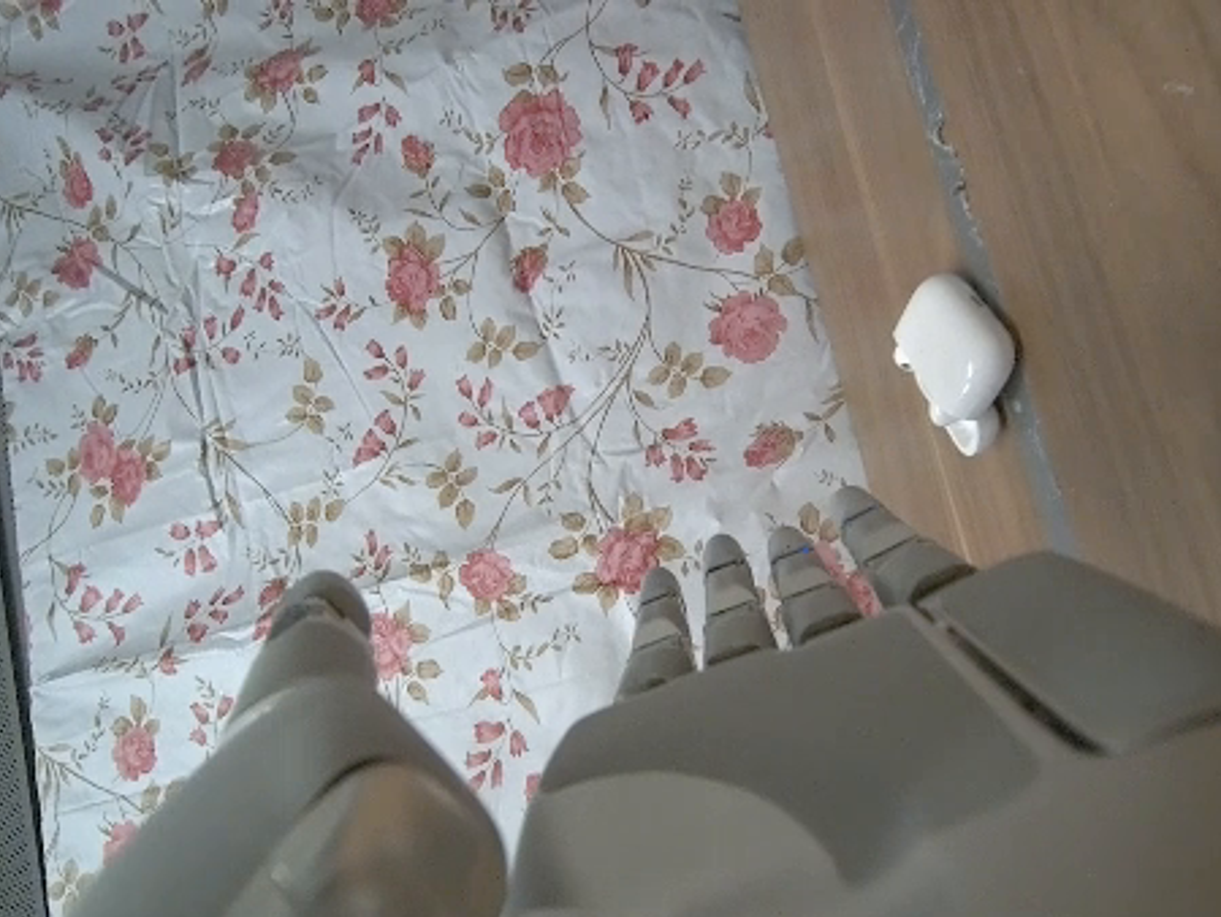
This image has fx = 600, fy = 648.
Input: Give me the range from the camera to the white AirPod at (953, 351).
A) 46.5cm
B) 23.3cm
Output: B)
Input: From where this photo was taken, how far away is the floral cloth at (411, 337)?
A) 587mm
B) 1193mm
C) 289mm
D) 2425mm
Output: A)
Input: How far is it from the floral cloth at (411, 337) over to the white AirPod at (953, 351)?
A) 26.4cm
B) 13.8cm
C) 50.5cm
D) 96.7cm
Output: C)
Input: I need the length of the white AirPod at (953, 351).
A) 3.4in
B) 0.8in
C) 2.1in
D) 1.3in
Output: C)
